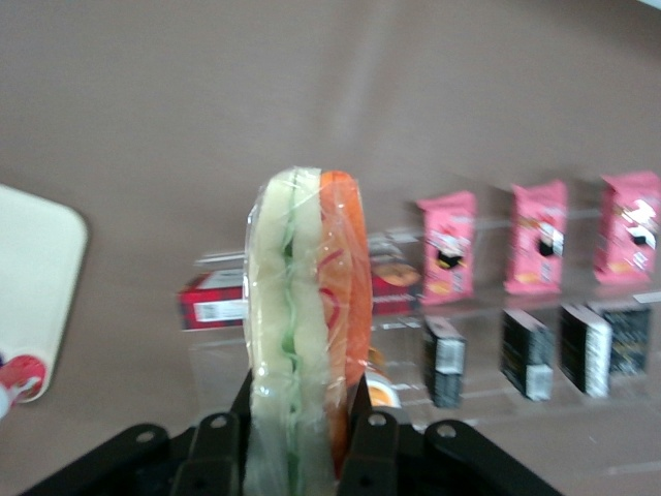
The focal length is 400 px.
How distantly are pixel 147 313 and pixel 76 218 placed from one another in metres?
0.144

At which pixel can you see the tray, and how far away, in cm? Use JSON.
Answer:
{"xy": [36, 274], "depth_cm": 49.4}

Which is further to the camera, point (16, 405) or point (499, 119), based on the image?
point (16, 405)

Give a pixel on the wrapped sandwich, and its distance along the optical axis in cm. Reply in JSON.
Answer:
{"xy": [308, 326], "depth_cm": 12.9}

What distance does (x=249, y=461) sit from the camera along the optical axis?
0.114m

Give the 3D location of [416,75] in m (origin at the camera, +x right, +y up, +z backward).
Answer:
(0.097, 0.204, -0.468)

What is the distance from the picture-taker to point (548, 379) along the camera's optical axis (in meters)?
0.378

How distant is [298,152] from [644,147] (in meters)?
0.427

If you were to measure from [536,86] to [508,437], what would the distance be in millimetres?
465

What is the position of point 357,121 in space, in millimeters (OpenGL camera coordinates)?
(27, 152, -475)

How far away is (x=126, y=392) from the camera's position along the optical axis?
0.526 meters

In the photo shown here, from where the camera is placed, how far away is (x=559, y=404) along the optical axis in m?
0.543

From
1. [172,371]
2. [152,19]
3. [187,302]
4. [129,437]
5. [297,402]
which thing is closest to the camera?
[129,437]

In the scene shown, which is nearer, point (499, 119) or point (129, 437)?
point (129, 437)

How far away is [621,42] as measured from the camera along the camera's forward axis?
0.467 m

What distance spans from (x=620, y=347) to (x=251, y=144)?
45.7cm

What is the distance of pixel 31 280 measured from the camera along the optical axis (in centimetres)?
49.6

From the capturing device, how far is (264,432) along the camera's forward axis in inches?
4.62

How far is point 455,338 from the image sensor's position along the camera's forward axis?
370 mm
